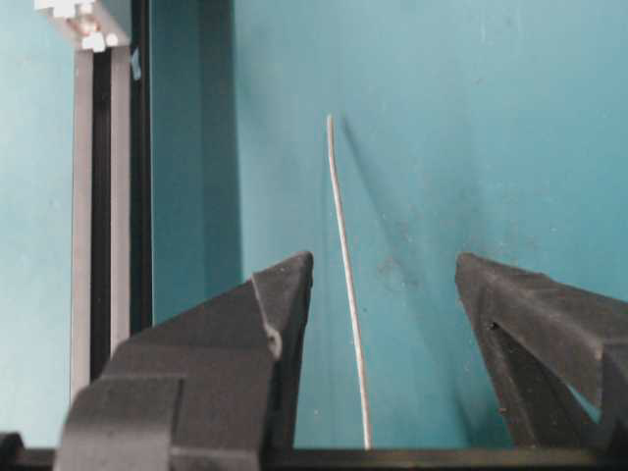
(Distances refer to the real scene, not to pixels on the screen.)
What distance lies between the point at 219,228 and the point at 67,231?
0.06 metres

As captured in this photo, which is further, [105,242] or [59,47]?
[59,47]

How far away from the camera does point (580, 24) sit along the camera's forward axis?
23.7cm

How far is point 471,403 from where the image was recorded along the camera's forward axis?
21.6 cm

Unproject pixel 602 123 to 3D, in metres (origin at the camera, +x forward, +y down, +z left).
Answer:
(0.229, -0.044, -0.105)

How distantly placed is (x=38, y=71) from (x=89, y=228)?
9.3 cm

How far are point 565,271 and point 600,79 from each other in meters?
0.07

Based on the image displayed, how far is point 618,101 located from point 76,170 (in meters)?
0.19

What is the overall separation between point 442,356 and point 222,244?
0.291 ft

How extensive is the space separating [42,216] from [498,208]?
17.1 centimetres

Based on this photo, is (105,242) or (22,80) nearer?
(105,242)

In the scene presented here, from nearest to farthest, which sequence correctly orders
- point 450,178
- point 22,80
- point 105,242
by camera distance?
1. point 105,242
2. point 450,178
3. point 22,80

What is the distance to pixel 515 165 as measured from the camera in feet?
0.75

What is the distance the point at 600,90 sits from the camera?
0.760 ft

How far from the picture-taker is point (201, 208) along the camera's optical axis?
24.0 cm

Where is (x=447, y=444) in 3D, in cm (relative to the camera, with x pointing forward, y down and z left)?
(21.5, 6.8, -4.6)

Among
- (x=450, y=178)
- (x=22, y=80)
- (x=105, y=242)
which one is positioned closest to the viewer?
(x=105, y=242)

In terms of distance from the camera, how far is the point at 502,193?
0.23 meters

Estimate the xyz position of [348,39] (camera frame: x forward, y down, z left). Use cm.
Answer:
(24.6, -7.9, -1.5)

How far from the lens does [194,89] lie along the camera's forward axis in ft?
0.82

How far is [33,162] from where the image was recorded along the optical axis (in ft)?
0.82

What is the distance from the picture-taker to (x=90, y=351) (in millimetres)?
196

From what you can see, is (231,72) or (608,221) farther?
(231,72)
